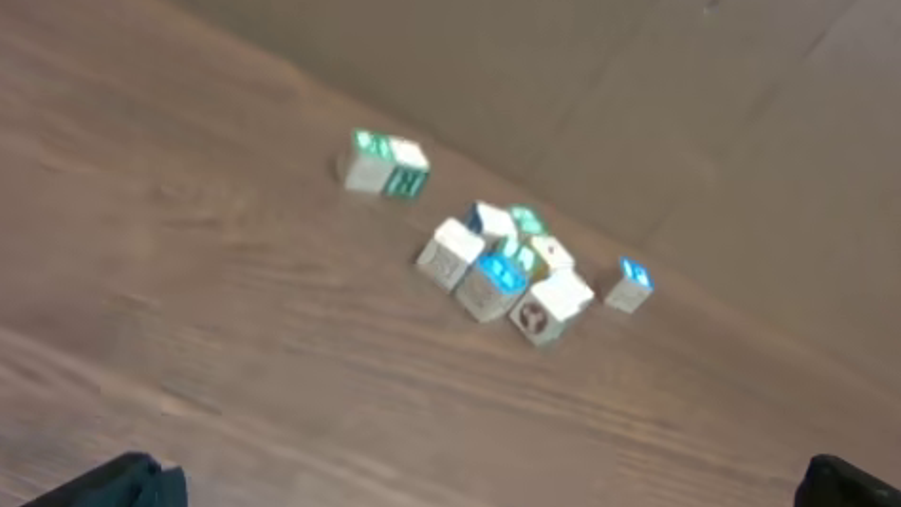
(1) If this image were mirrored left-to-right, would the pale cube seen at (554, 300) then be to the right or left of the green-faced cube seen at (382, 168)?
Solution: left
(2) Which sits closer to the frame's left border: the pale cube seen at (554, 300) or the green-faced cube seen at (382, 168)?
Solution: the green-faced cube
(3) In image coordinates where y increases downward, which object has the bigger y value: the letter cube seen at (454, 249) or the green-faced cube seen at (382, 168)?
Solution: the letter cube
